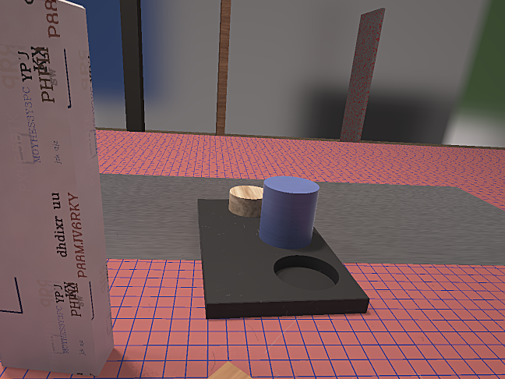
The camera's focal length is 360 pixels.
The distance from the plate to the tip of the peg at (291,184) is 1.7 in.
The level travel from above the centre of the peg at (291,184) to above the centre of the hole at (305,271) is 2.0 in.
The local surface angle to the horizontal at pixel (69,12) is 90 deg.
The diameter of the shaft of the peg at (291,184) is 1.6 in.
